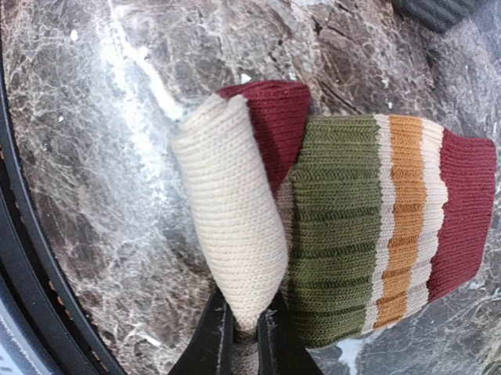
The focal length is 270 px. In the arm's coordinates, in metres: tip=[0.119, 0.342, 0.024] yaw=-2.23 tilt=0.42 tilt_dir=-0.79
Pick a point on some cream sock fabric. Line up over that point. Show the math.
Cream sock fabric: pixel (239, 226)
Spot straight below the gripper: (246, 283)
Offset right in the picture ≈ -0.003 m
Offset up in the picture ≈ 0.025 m
Picture right, in the arm's axes = (cos(yaw), sin(yaw)) = (cos(-2.23), sin(-2.23)) = (-0.612, -0.790)
Picture up, in the arm's axes = (-sin(yaw), cos(yaw)) = (0.790, -0.612)
Move = offset right · picture right + offset up · picture up = -0.003 · (-0.612, -0.790) + 0.025 · (0.790, -0.612) = (0.022, -0.013) m
Goal = tip + move = (0.119, 0.342) + (0.022, -0.013) = (0.141, 0.329) m
Length of the move = √(0.022² + (-0.013)²) = 0.026 m
Lined up before moving (within 0.02 m)? 0.026 ≥ 0.02, so no
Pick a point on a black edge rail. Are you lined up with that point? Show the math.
Black edge rail: pixel (30, 265)
Spot straight below the gripper: (246, 283)
Offset right in the picture ≈ -0.101 m
Offset up in the picture ≈ -0.009 m (measured parallel to the ground, though from here the point appears above the landing spot)
Picture right, in the arm's axes = (cos(yaw), sin(yaw)) = (cos(-2.23), sin(-2.23)) = (-0.612, -0.790)
Picture up, in the arm's axes = (-sin(yaw), cos(yaw)) = (0.790, -0.612)
Move = offset right · picture right + offset up · picture up = -0.101 · (-0.612, -0.790) + (-0.009) · (0.790, -0.612) = (0.055, 0.085) m
Goal = tip + move = (0.119, 0.342) + (0.055, 0.085) = (0.174, 0.427) m
Length of the move = √(0.055² + 0.085²) = 0.101 m
Lined up (within 0.02 m)? 0.101 ≥ 0.02, so no
